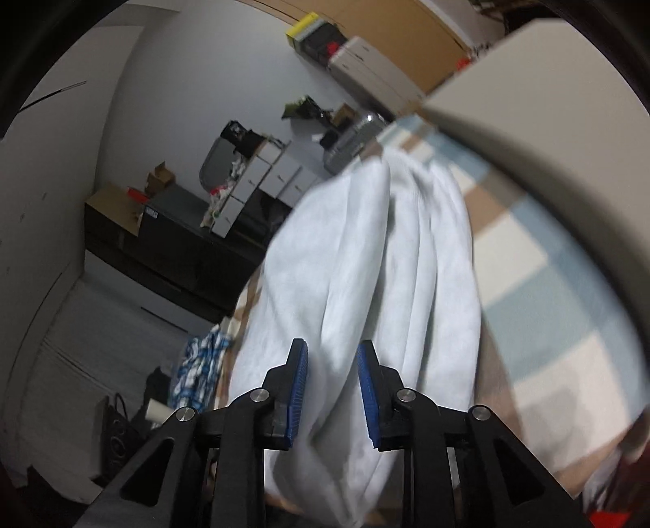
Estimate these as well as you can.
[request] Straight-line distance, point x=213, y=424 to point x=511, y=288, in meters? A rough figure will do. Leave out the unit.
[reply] 0.20
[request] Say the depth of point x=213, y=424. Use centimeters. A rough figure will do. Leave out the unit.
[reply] 7
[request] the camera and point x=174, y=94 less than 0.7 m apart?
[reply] No
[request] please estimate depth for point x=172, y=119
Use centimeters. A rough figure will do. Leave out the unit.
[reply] 159
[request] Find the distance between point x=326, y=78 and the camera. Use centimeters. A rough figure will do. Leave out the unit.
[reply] 151
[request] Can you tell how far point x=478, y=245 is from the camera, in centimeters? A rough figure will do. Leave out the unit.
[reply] 19
